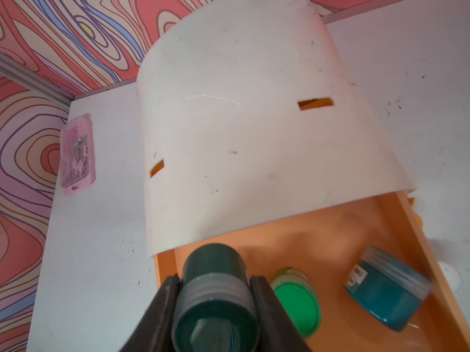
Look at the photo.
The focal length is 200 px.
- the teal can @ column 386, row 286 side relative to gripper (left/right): Right.
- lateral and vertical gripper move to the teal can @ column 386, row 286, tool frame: 10.0 cm right; 2.0 cm down.
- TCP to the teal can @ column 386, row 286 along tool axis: 1.6 cm.
